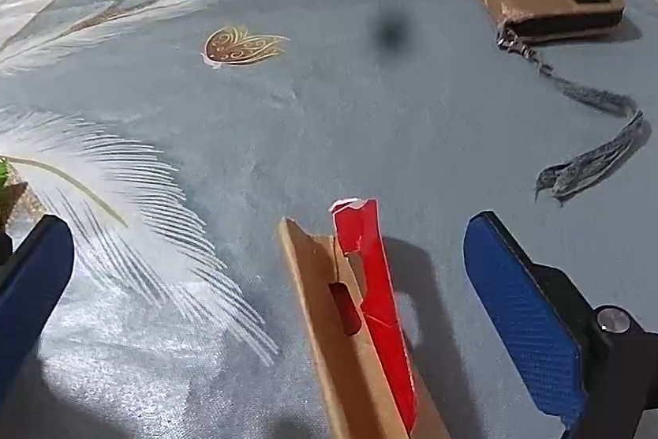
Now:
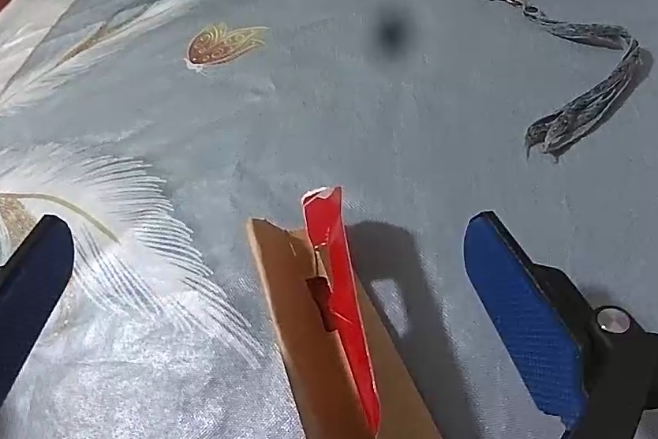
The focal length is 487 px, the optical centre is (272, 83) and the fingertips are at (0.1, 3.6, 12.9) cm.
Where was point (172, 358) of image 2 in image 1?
[178, 347]
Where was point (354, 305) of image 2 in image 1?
[392, 311]
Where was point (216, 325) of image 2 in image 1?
[228, 319]
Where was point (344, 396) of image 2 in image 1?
[364, 398]
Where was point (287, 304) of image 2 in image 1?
[316, 306]
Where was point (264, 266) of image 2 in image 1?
[298, 267]
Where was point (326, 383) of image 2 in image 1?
[349, 383]
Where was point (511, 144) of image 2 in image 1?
[522, 185]
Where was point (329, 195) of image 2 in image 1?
[361, 206]
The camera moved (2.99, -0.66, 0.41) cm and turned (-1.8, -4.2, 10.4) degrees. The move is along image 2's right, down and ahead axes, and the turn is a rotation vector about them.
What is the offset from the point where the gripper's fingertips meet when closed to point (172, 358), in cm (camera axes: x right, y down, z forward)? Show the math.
Match in image 1: (178, 347)
Lens distortion: too large to triangulate
Estimated depth ≈ 14.8 cm
Right of the camera ≈ -3.5 cm
Down from the camera ≈ 9.6 cm
Offset = (right, down, depth) − fingertips = (-3.5, 9.6, 14.8) − (0.1, 3.6, 12.9) = (-3.6, 6.0, 1.9) cm
Would the fingertips close on that exact spot? no
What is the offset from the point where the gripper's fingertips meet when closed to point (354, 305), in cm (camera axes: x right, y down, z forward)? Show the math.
Match in image 1: (392, 311)
Lens distortion: too large to triangulate
Estimated depth ≈ 11.6 cm
Right of the camera ≈ 2.1 cm
Down from the camera ≈ 5.8 cm
Offset = (right, down, depth) − fingertips = (2.1, 5.8, 11.6) − (0.1, 3.6, 12.9) = (2.0, 2.2, -1.3) cm
Would the fingertips close on that exact spot? maybe
